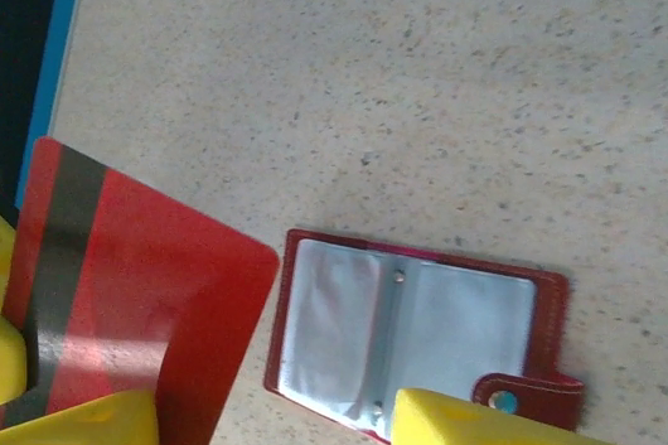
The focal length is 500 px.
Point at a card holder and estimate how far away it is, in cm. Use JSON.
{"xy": [378, 319], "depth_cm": 25.8}
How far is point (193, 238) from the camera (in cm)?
8.2
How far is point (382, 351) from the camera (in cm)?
25.5
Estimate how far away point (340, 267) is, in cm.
27.6
